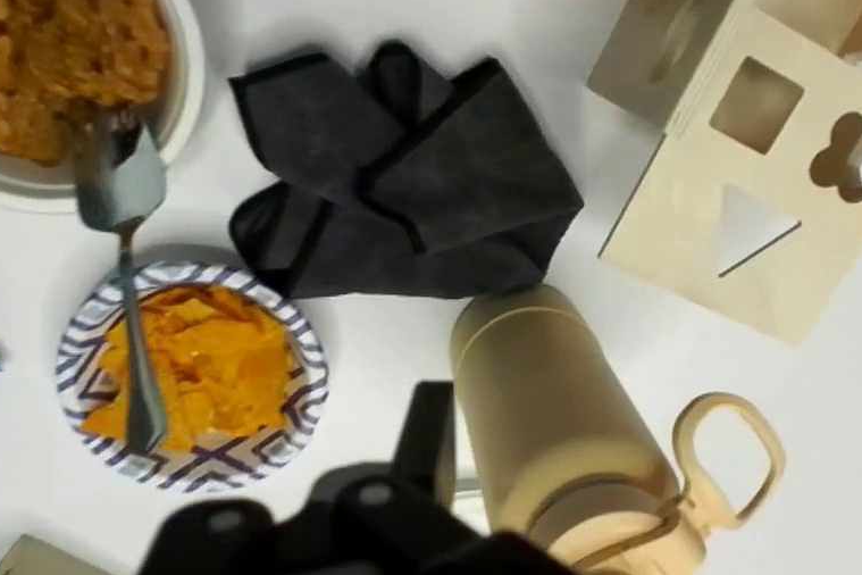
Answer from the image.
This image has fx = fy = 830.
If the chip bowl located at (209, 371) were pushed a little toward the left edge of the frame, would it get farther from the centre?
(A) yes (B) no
A
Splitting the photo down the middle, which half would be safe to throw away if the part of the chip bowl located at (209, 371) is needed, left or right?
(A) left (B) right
B
